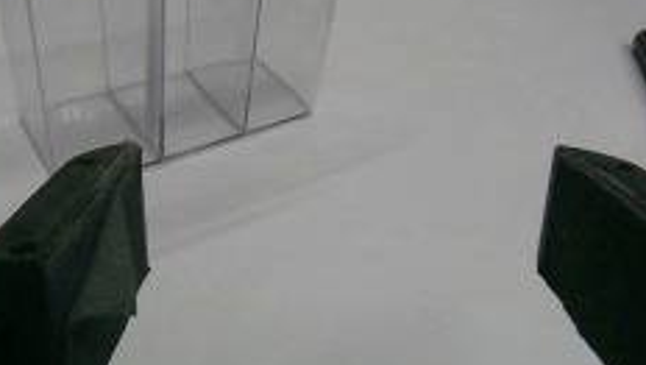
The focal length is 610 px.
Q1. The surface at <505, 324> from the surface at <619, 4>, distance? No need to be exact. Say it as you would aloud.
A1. thirty-five centimetres

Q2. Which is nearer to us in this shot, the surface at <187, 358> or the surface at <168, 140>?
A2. the surface at <187, 358>

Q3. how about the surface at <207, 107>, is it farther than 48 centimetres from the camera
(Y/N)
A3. N

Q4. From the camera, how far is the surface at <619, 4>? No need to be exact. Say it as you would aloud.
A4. forty-eight centimetres

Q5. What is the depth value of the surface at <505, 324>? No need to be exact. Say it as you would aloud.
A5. twenty-three centimetres

